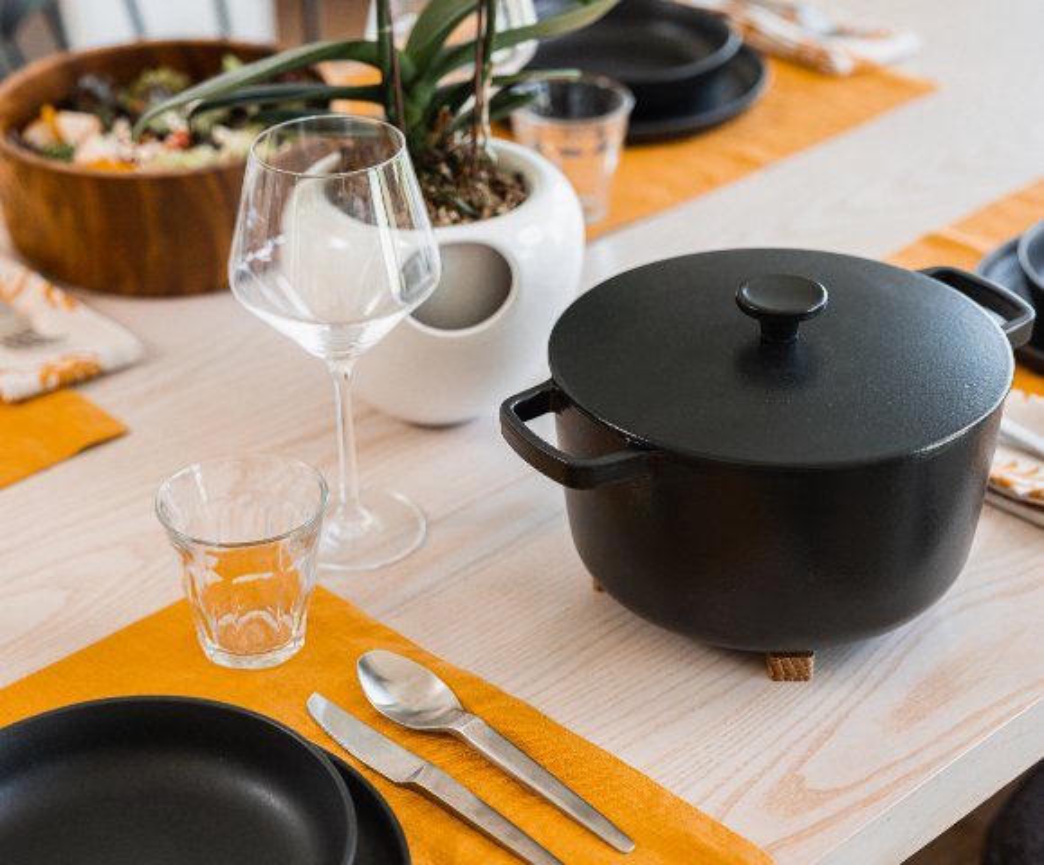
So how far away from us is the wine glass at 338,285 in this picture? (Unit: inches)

It's about 40.7 inches away.

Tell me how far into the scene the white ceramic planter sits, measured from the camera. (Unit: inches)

Estimated at 43.6 inches.

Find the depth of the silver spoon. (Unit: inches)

Depth: 35.5 inches.

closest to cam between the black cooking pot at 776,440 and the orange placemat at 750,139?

Should be the black cooking pot.

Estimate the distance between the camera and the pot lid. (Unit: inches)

Close to 34.8 inches.

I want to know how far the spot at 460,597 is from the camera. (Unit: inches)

Roughly 39.4 inches from the viewpoint.

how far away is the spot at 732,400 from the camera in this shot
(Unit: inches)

Roughly 34.3 inches.

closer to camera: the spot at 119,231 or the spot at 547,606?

The spot at 547,606 is closer to the camera.

